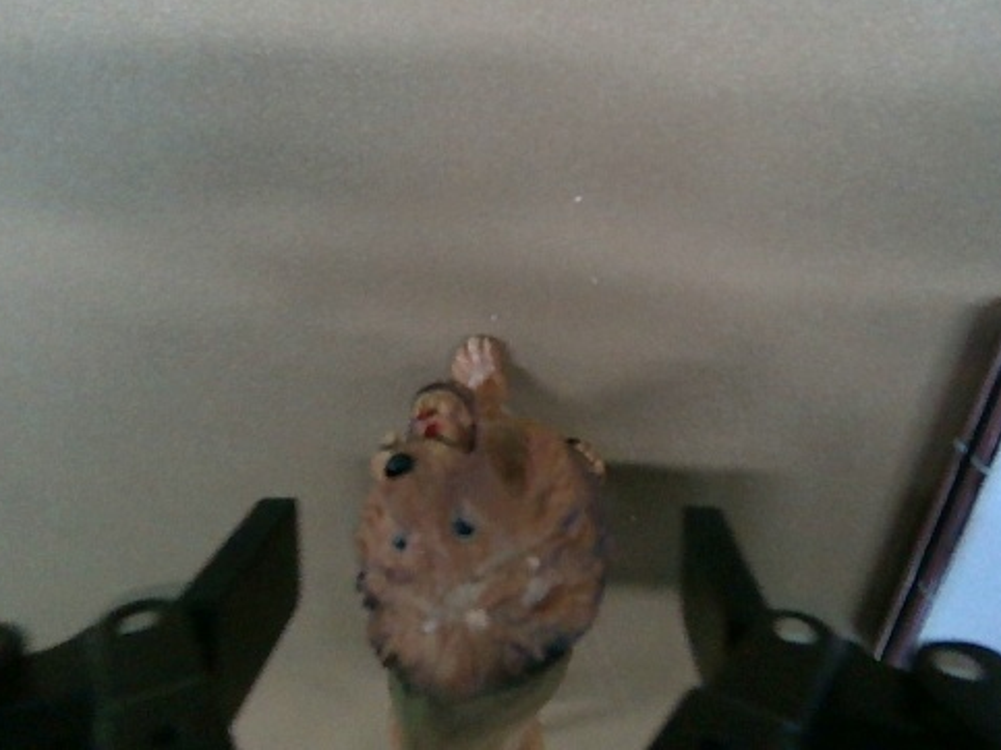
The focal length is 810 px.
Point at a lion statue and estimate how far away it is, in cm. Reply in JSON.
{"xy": [477, 552], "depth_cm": 8.9}
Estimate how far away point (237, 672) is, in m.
0.124
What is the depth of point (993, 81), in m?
0.131
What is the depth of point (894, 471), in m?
0.152
